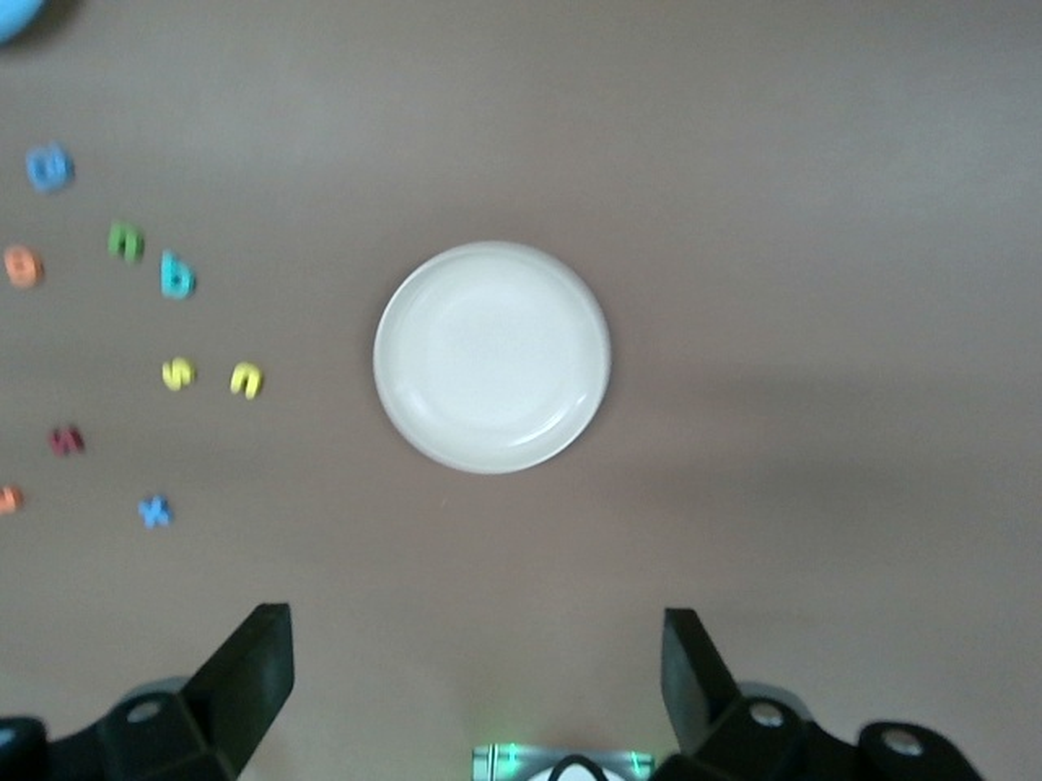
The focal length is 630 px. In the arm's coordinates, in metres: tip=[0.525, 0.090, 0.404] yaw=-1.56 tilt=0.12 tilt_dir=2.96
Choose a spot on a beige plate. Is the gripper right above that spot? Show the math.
Beige plate: at (490, 357)
Going straight down, the gripper lands at: (518, 353)
Offset right in the image: about -0.025 m
Offset up in the image: about -0.004 m
Image right, in the arm's axes = (cos(yaw), sin(yaw)) = (cos(-1.56), sin(-1.56)) = (0.011, -1.000)
Image up, in the arm's axes = (-sin(yaw), cos(yaw)) = (1.000, 0.011)
Move = offset right * image right + offset up * image up = -0.025 * (0.011, -1.000) + (-0.004) * (1.000, 0.011) = (-0.004, 0.025) m
Target = tip + move = (0.525, 0.090) + (-0.004, 0.025) = (0.521, 0.115) m
Distance to move = sqrt((-0.004)^2 + 0.025^2) = 0.025 m
Lined up (within 0.02 m)? 0.025 >= 0.02, so no
